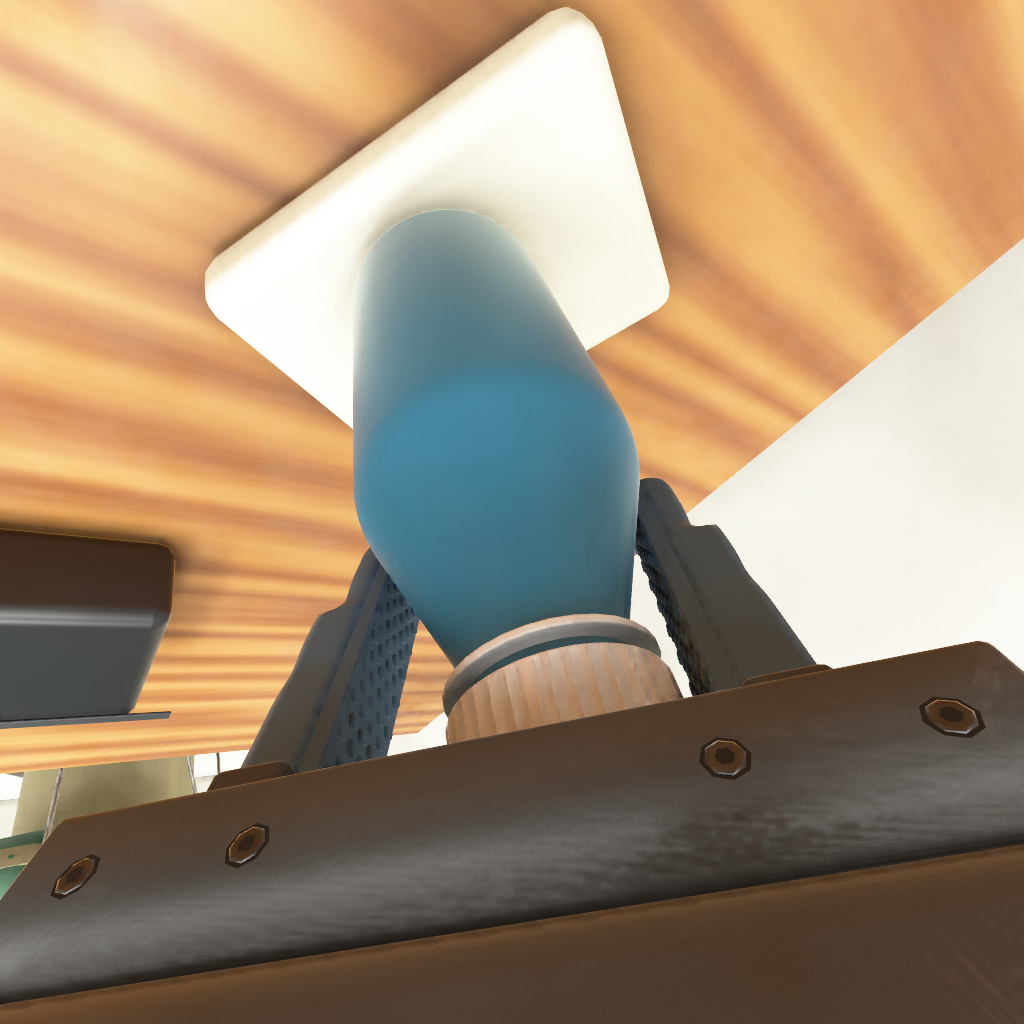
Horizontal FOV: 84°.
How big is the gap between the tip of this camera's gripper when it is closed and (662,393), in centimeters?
23.2

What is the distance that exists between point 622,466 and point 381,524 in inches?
1.93

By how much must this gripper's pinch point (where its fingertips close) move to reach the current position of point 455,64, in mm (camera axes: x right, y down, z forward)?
(-21, -156, 35)

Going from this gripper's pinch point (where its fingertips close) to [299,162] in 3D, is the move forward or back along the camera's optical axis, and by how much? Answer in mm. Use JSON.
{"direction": "forward", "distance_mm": 46}

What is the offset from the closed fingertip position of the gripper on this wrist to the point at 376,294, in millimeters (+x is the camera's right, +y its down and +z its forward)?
(-39, -67, 1)

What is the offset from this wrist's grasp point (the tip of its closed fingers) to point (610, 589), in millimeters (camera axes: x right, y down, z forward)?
(15, 5, -56)

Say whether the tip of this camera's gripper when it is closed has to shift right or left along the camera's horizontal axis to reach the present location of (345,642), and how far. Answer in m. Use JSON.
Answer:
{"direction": "left", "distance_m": 0.035}

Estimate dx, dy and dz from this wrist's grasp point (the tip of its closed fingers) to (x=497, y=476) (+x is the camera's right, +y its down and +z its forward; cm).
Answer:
(-0.5, -1.4, -5.3)

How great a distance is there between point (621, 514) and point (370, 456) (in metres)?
0.051

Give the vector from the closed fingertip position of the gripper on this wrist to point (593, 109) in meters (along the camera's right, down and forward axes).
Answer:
(0.024, -0.137, 0.030)

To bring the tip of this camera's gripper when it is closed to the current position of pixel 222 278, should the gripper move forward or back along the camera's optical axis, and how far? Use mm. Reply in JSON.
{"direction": "forward", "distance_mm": 47}

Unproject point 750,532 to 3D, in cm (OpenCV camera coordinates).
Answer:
(43.1, 3.7, 102.8)

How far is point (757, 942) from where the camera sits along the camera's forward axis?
0.041 m

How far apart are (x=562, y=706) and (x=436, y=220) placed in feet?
0.493

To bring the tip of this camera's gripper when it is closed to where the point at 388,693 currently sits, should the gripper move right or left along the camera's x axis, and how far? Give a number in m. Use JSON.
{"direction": "left", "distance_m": 0.028}

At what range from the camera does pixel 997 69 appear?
241mm

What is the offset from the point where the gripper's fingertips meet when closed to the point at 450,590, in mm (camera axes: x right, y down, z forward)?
(-13, 5, -55)

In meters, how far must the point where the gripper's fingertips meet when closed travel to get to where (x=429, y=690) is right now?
0.553

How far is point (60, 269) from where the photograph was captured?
205 mm

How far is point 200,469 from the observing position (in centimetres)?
29.8
